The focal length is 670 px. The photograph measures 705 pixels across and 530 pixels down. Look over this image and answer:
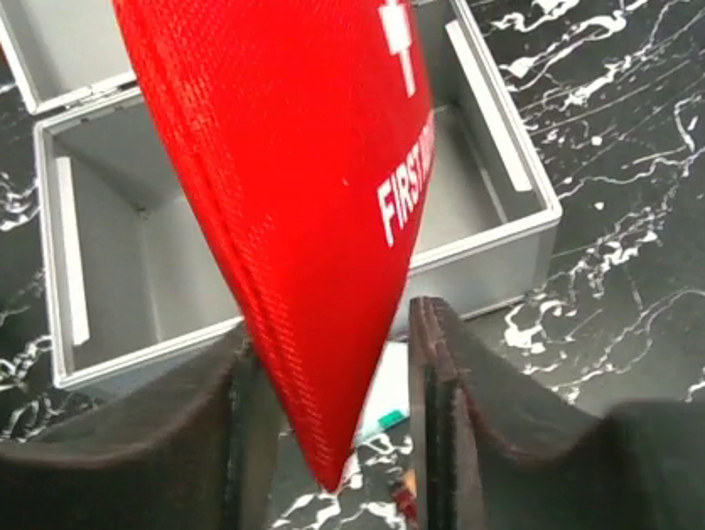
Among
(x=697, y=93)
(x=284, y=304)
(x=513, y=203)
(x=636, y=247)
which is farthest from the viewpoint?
(x=697, y=93)

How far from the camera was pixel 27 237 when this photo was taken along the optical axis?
0.499 metres

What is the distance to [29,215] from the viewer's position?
0.506m

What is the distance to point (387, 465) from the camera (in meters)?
0.392

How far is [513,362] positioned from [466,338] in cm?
30.1

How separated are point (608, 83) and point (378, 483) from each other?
1.013ft

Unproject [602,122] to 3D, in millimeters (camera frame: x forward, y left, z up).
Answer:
(443, -172, 98)

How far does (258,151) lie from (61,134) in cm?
33.1

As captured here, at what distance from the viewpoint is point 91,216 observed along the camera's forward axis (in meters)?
0.391

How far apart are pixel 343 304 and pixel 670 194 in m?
0.368

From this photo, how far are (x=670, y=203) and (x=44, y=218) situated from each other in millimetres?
371

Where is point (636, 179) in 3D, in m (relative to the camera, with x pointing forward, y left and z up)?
(0.424, -0.187, 0.056)

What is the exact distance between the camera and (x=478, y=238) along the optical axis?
0.303 metres

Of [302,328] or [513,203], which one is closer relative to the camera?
[302,328]

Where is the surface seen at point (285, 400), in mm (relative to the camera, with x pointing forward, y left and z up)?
(109, 11, -22)

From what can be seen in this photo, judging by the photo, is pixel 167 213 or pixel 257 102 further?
pixel 167 213

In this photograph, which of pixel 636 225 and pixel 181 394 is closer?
pixel 181 394

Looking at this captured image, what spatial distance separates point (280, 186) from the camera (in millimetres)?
101

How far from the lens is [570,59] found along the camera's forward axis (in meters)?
0.465

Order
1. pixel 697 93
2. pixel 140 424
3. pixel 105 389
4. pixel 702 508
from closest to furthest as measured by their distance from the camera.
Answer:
pixel 702 508 → pixel 140 424 → pixel 105 389 → pixel 697 93

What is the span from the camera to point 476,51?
341 millimetres

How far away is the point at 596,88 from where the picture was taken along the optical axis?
45.3 centimetres

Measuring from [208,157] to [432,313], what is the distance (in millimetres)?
55
